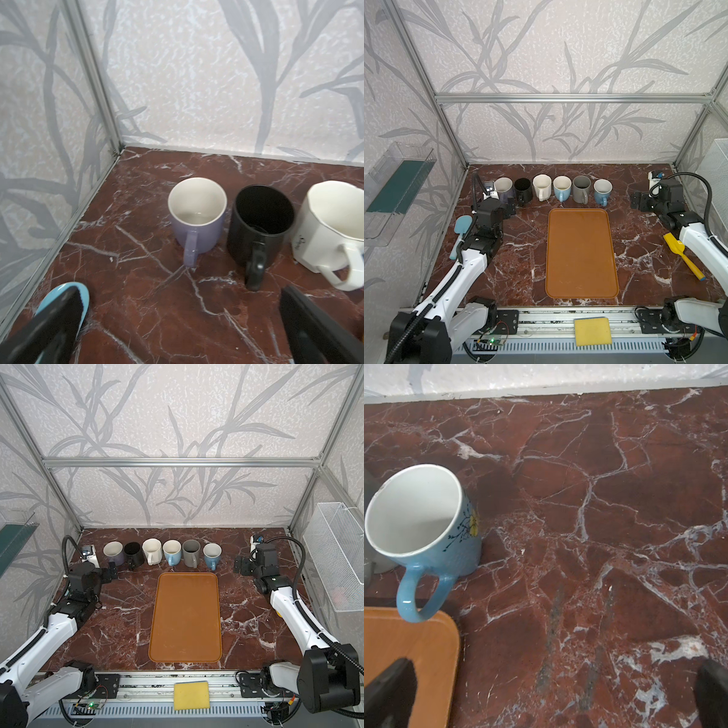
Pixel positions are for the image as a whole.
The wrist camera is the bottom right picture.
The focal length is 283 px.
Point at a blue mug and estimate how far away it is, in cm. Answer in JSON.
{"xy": [421, 517], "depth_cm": 29.3}
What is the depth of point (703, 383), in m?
0.424
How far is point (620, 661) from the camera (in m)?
0.262
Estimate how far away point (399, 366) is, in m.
0.454
